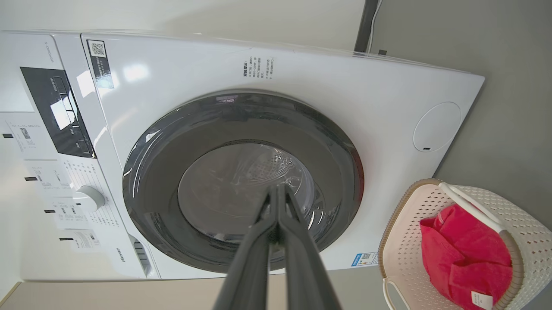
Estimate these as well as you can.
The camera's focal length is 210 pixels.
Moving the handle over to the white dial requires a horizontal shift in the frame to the left.
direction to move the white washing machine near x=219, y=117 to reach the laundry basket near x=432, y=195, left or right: right
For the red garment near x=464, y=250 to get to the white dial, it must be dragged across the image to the left.
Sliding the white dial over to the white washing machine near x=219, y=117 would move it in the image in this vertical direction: up.
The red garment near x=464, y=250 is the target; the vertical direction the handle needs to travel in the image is down.
